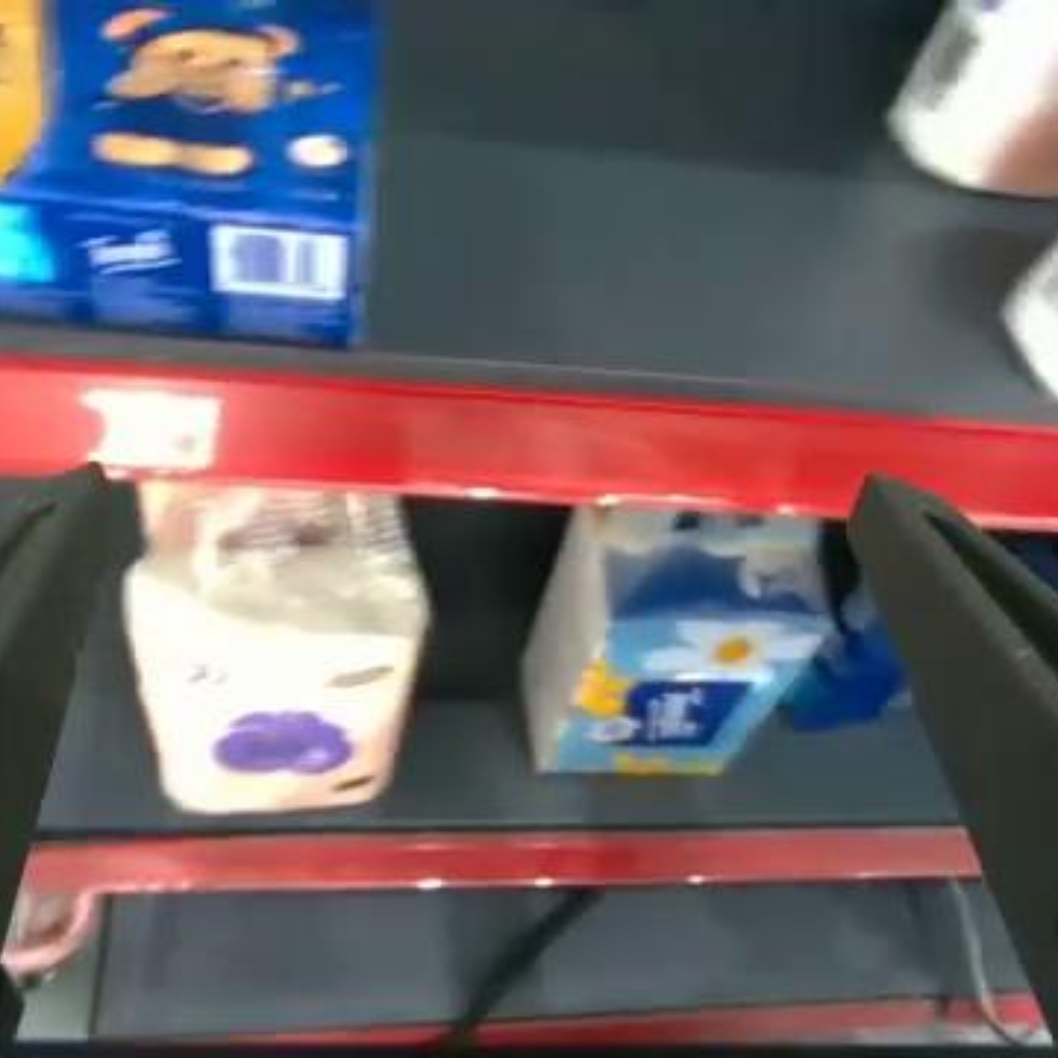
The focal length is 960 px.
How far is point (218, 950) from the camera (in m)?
0.962
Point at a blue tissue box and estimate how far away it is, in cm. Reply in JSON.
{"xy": [683, 648], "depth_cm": 55.8}
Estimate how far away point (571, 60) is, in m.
0.470
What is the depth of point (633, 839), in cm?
66.9
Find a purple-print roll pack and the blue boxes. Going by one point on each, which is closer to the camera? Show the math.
Purple-print roll pack: pixel (271, 662), depth ≈ 52.8 cm
Blue boxes: pixel (113, 133), depth ≈ 28.9 cm
Comparison: 28.9 < 52.8
Answer: blue boxes
